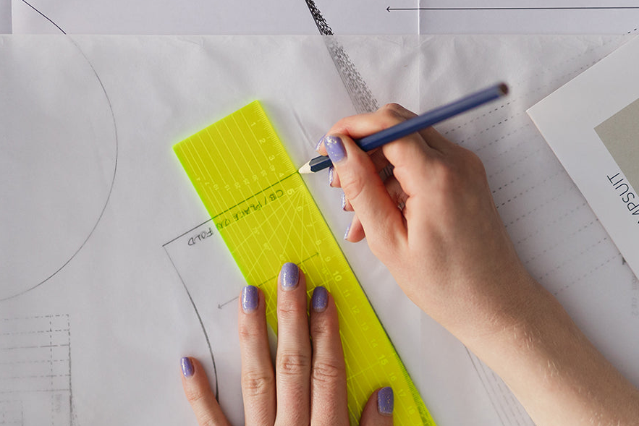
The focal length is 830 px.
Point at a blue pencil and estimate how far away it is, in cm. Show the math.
Pixel: (416, 124)
Edge pixels: (298, 171), (508, 87)
Size in the image = √((508 − 298)² + (171 − 87)²) = 226 px
Actual size ≈ 12.9 cm
Distance from the camera = focal length × actual size / size in the image = 830 × 12.9 / 226 = 47.4 cm
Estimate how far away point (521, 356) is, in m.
0.502
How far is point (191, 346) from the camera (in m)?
0.529
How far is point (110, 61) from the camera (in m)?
0.522
